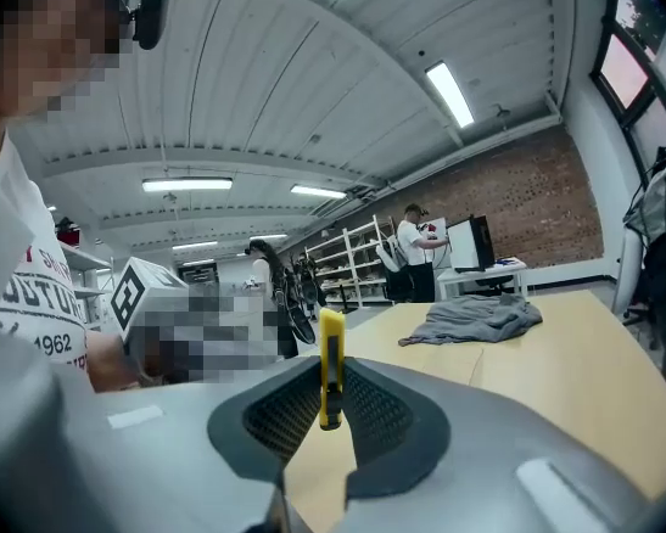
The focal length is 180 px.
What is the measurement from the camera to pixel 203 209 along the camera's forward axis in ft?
11.544

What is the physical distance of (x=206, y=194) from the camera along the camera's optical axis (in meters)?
2.982

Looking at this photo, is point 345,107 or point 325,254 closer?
point 345,107

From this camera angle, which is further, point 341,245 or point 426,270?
point 341,245

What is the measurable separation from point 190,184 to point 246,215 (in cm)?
211.8

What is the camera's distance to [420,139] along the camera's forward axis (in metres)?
2.603

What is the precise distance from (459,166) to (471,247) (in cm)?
271.6

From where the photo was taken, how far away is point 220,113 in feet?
4.851

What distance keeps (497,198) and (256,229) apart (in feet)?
19.081

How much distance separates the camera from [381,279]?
4414 mm

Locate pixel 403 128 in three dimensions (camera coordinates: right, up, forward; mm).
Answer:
(1064, 2114, 2320)

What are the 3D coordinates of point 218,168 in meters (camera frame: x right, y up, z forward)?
(-1.755, 1.503, 2.380)

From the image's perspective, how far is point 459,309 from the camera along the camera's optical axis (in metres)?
0.650

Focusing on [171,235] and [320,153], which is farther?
[171,235]

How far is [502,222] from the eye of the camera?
2.492 metres

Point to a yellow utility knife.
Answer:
(330, 360)

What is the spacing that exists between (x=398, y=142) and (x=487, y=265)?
8.252ft

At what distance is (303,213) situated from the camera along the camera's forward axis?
16.361 feet
